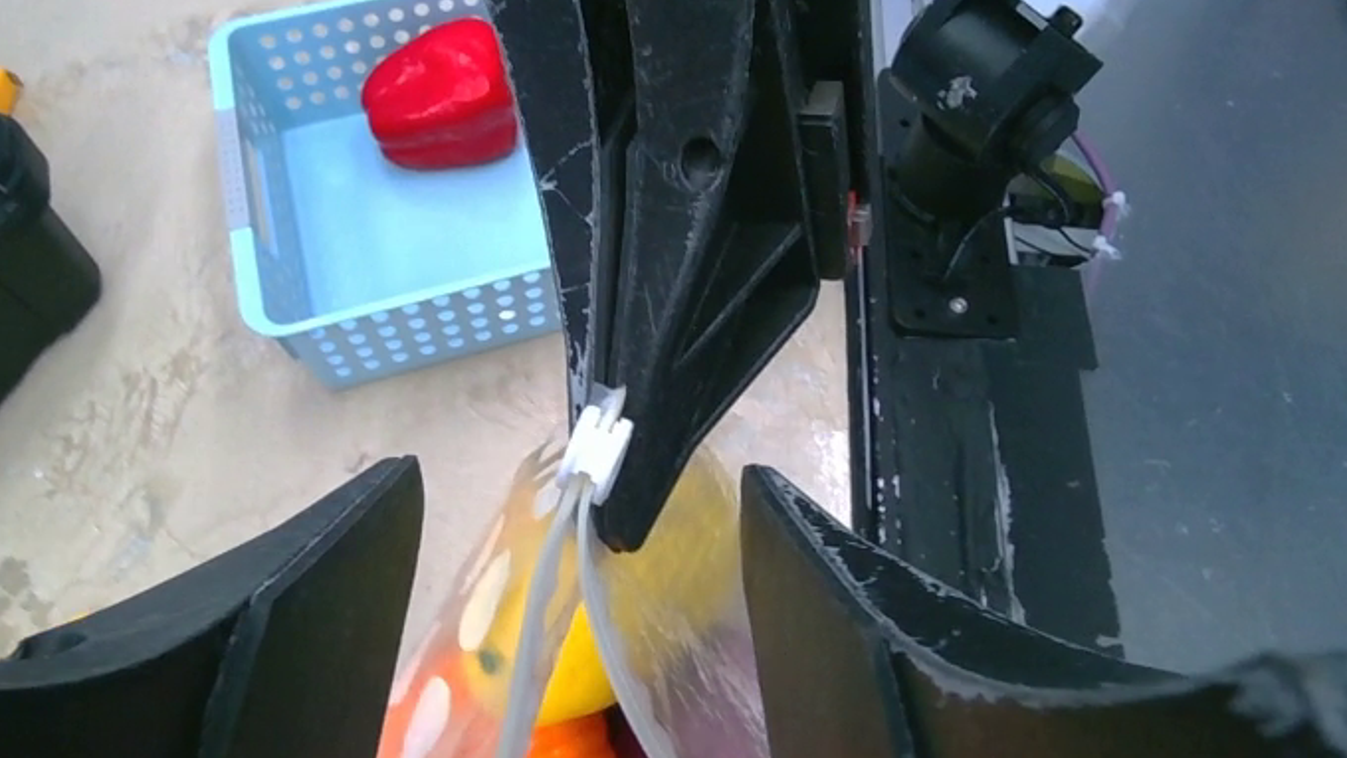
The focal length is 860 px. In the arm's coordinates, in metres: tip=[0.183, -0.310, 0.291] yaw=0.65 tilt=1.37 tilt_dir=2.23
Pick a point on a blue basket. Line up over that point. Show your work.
Blue basket: pixel (391, 264)
Spot straight below the gripper: (583, 506)
Error right in the image ≈ -0.132 m
Error up in the image ≈ 0.237 m
Image right, in the arm's axes = (cos(yaw), sin(yaw)) = (cos(0.65), sin(0.65)) = (0.796, 0.605)
Image up, in the arm's axes = (-sin(yaw), cos(yaw)) = (-0.605, 0.796)
Move = error right × image right + error up × image up = -0.132 × (0.796, 0.605) + 0.237 × (-0.605, 0.796) = (-0.248, 0.109) m
Goal = tip + move = (0.183, -0.310) + (-0.248, 0.109) = (-0.065, -0.201) m
Distance to move = √((-0.248)² + 0.109²) = 0.271 m
Lined up already (within 0.02 m)? 0.271 ≥ 0.02, so no
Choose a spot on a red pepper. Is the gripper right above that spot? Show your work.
Red pepper: pixel (438, 99)
Spot straight below the gripper: (583, 506)
Error right in the image ≈ -0.102 m
Error up in the image ≈ 0.311 m
Image right, in the arm's axes = (cos(yaw), sin(yaw)) = (cos(0.65), sin(0.65)) = (0.796, 0.605)
Image up, in the arm's axes = (-sin(yaw), cos(yaw)) = (-0.605, 0.796)
Move = error right × image right + error up × image up = -0.102 × (0.796, 0.605) + 0.311 × (-0.605, 0.796) = (-0.269, 0.186) m
Goal = tip + move = (0.183, -0.310) + (-0.269, 0.186) = (-0.086, -0.124) m
Distance to move = √((-0.269)² + 0.186²) = 0.327 m
Lined up (within 0.02 m)? 0.327 ≥ 0.02, so no
